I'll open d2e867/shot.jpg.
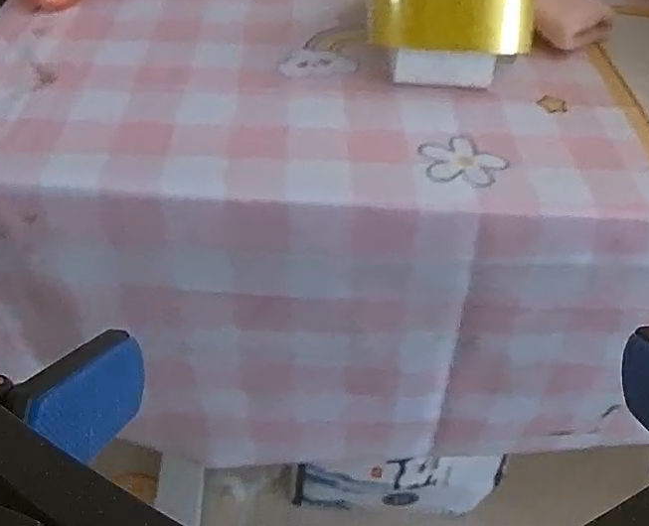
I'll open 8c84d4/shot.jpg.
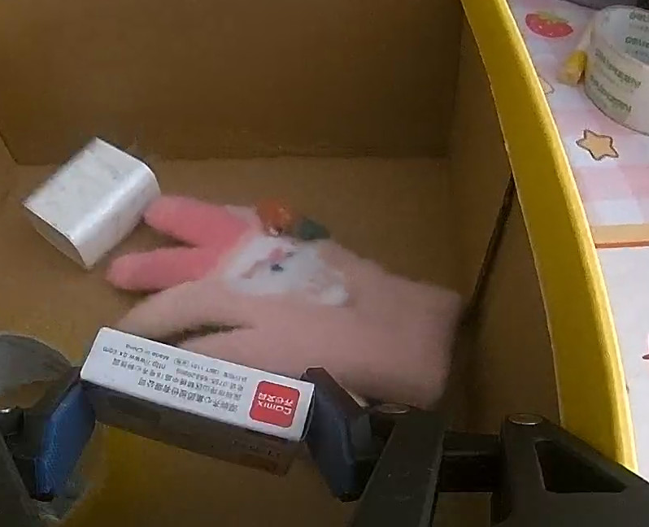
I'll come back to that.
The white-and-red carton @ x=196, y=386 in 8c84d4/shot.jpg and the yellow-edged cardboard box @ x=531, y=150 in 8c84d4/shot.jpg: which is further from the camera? the yellow-edged cardboard box
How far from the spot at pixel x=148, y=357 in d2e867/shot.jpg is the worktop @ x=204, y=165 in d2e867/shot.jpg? 4.3 in
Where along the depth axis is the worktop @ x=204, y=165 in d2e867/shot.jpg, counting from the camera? 12.1 in
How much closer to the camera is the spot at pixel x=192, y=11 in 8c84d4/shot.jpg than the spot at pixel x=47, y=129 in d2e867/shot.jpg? 3.6 in
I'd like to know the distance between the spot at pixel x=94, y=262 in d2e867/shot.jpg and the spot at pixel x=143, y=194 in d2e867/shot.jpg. 1.8 in
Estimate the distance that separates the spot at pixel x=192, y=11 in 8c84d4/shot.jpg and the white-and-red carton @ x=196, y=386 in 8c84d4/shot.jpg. 6.6 in
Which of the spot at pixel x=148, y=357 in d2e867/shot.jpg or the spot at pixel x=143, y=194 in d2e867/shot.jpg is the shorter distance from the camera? the spot at pixel x=143, y=194 in d2e867/shot.jpg
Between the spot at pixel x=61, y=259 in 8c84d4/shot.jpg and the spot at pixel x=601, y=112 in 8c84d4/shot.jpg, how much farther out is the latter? 2.9 in
